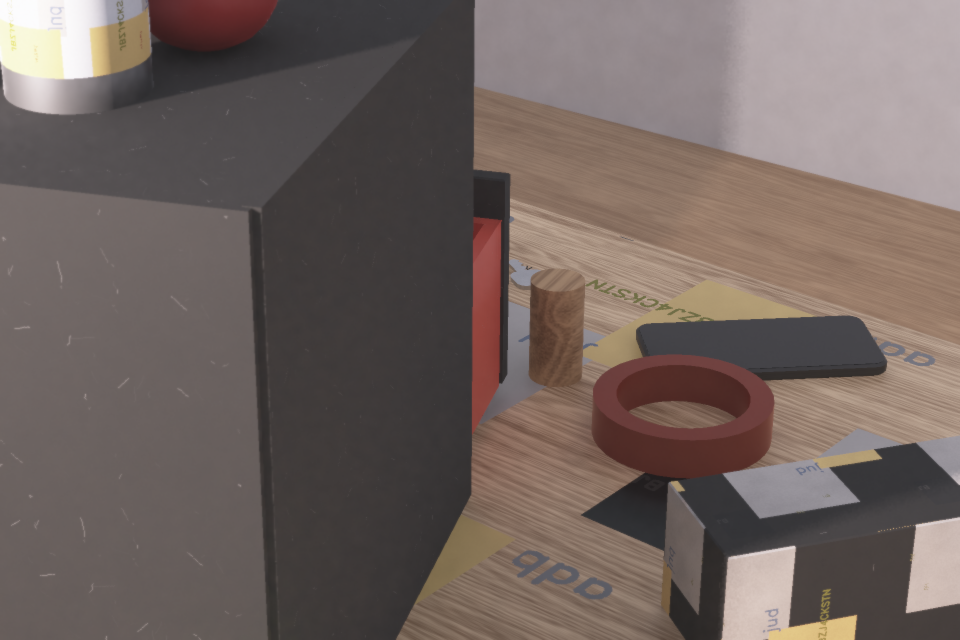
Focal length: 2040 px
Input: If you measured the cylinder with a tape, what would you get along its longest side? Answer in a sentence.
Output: Physically, the cylinder is about 0.07 metres in length.
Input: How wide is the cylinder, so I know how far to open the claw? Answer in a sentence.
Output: The real width of the cylinder is roughly 0.03 metres.
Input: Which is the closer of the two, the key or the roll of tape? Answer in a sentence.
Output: Of the key and the roll of tape, the one in front from the camera's view is the roll of tape.
